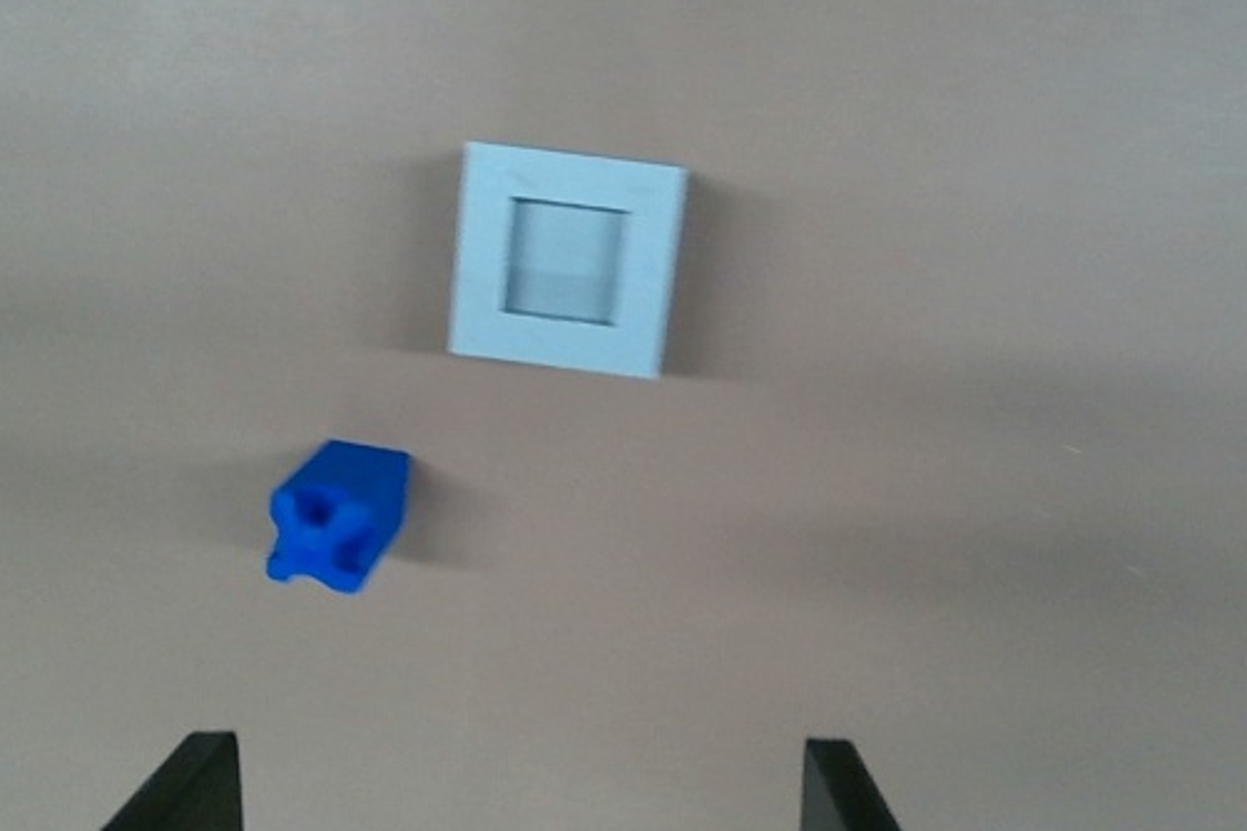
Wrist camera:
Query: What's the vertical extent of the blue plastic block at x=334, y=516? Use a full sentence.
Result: In this pose, the height of the blue plastic block at x=334, y=516 is 3.4 inches.
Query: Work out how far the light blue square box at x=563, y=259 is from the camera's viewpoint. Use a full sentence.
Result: The estimated depth of the light blue square box at x=563, y=259 from the camera is 16.3 inches.
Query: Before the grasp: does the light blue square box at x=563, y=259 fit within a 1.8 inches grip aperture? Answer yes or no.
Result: no
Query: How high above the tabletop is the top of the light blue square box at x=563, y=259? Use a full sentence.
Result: Measured up from the tabletop, the highest point of the light blue square box at x=563, y=259 is at 3.1 inches.
